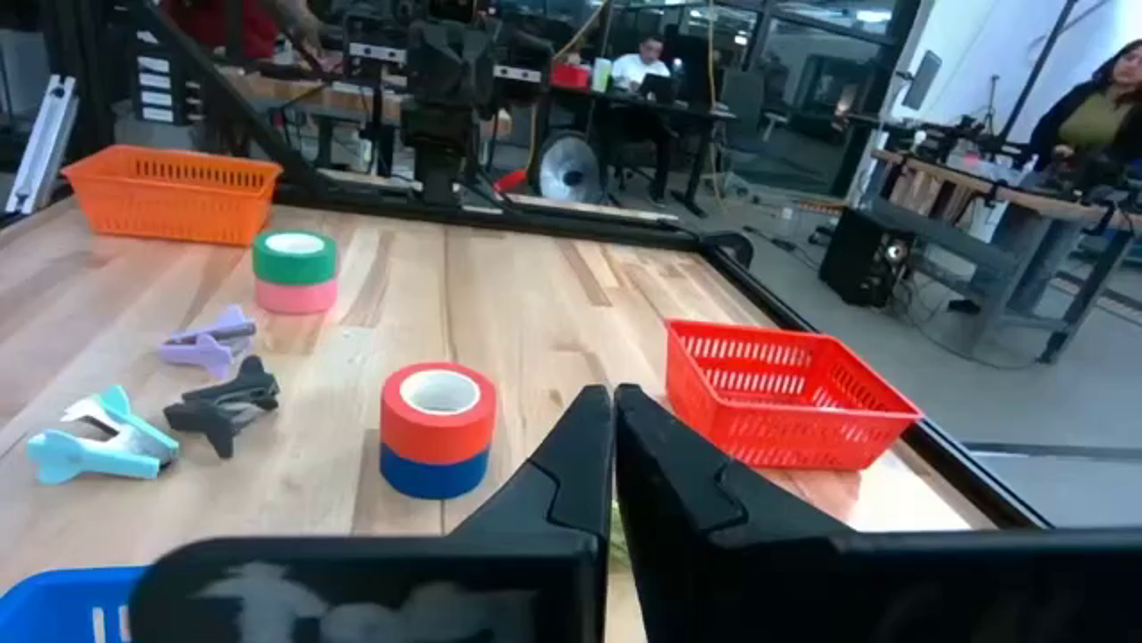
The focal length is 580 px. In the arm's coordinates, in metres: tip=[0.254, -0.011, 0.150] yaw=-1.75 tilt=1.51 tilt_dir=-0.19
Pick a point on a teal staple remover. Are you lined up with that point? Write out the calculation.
Teal staple remover: at (140, 449)
Spot straight below the gripper: below the image
Offset right in the image: about -0.206 m
Offset up in the image: about 0.146 m
Image right, in the arm's axes = (cos(yaw), sin(yaw)) = (cos(-1.75), sin(-1.75)) = (-0.178, -0.984)
Image up, in the arm's axes = (-sin(yaw), cos(yaw)) = (0.984, -0.178)
Move = offset right * image right + offset up * image up = -0.206 * (-0.178, -0.984) + 0.146 * (0.984, -0.178) = (0.180, 0.177) m
New position = tip + move = (0.254, -0.011) + (0.180, 0.177) = (0.434, 0.166) m
Length of the move = sqrt(0.180^2 + 0.177^2) = 0.252 m
Lined up (within 0.02 m)? 0.252 >= 0.02, so no
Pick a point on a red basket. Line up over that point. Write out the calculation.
Red basket: at (778, 377)
Spot straight below the gripper: below the image
Offset right in the image: about 0.186 m
Offset up in the image: about 0.321 m
Image right, in the arm's axes = (cos(yaw), sin(yaw)) = (cos(-1.75), sin(-1.75)) = (-0.178, -0.984)
Image up, in the arm's axes = (-sin(yaw), cos(yaw)) = (0.984, -0.178)
Move = offset right * image right + offset up * image up = 0.186 * (-0.178, -0.984) + 0.321 * (0.984, -0.178) = (0.283, -0.240) m
New position = tip + move = (0.254, -0.011) + (0.283, -0.240) = (0.537, -0.251) m
Length of the move = sqrt(0.283^2 + (-0.240)^2) = 0.371 m
Lined up to begin with (within 0.02 m)? 0.371 >= 0.02, so no
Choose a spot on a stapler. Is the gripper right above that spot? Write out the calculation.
Stapler: at (207, 347)
Spot straight below the gripper: below the image
Offset right in the image: about -0.219 m
Offset up in the image: about 0.231 m
Image right, in the arm's axes = (cos(yaw), sin(yaw)) = (cos(-1.75), sin(-1.75)) = (-0.178, -0.984)
Image up, in the arm's axes = (-sin(yaw), cos(yaw)) = (0.984, -0.178)
Move = offset right * image right + offset up * image up = -0.219 * (-0.178, -0.984) + 0.231 * (0.984, -0.178) = (0.266, 0.174) m
New position = tip + move = (0.254, -0.011) + (0.266, 0.174) = (0.520, 0.163) m
Length of the move = sqrt(0.266^2 + 0.174^2) = 0.318 m
Lined up (within 0.02 m)? 0.318 >= 0.02, so no
